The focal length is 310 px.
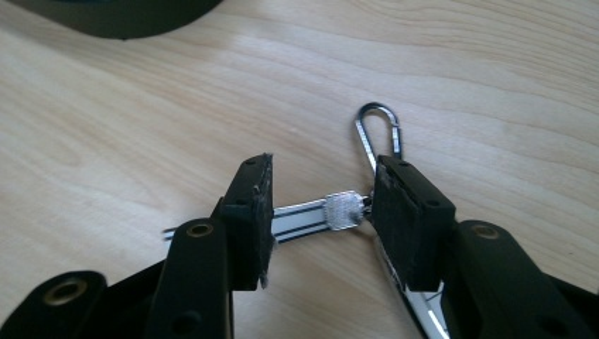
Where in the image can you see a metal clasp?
(342, 211)

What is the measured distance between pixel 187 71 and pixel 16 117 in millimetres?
93

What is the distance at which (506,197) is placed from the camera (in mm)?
144

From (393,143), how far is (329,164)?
0.032 meters

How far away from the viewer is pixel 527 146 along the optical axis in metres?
0.147

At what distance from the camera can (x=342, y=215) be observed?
0.449ft

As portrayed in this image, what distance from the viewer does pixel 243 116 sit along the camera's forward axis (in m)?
0.154

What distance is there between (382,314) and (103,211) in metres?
0.143

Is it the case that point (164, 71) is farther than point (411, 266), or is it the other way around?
point (164, 71)

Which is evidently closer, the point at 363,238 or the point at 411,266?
the point at 411,266

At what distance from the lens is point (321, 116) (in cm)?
15.2

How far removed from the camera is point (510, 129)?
0.148 metres

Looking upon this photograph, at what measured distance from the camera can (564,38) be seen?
152mm

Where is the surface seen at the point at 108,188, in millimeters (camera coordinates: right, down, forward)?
(-95, 10, 153)

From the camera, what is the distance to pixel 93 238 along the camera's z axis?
15.0 cm

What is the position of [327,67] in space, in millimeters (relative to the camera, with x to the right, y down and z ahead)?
(14, -52, 155)

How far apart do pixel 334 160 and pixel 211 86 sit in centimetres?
7.3

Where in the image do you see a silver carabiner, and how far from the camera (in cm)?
[379,123], 15.1 cm
